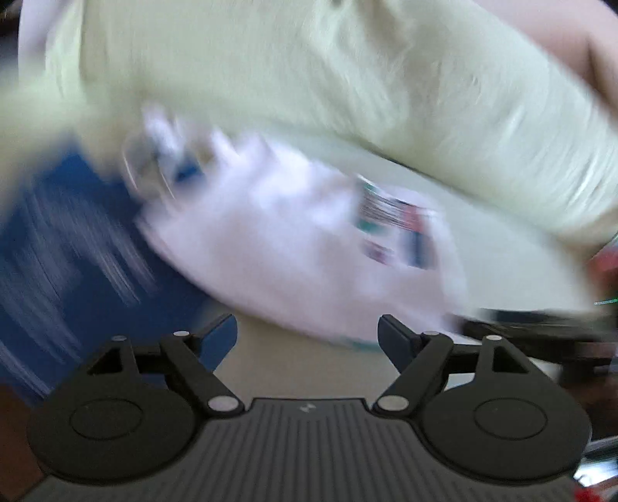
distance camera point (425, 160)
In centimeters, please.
The z-distance from the camera to point (425, 160) is 49 centimeters.
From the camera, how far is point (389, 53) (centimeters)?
The distance from the camera to point (389, 53) is 38 centimeters.
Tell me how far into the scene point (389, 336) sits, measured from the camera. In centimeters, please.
The depth of point (389, 336) is 13 centimeters.
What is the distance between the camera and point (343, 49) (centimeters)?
From the viewpoint of this photo, point (343, 49) is 39 centimeters away.
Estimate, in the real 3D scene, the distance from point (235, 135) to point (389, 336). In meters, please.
The 3D distance between point (235, 135) and point (389, 336) comes to 0.48 meters.
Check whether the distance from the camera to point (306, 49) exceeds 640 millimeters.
no
